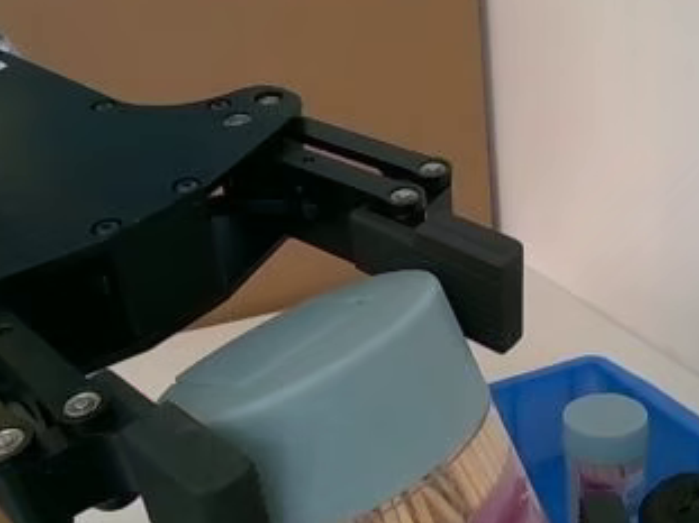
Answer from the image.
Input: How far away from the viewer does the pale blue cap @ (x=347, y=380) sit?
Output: Somewhere near 5 inches.
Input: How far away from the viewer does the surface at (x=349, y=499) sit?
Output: Somewhere near 5 inches.
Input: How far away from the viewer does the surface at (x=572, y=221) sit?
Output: Somewhere near 33 inches.
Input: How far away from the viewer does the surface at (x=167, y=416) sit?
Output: Somewhere near 5 inches.
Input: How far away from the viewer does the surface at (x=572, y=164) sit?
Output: Somewhere near 32 inches.
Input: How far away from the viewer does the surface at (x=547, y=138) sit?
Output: Somewhere near 34 inches.
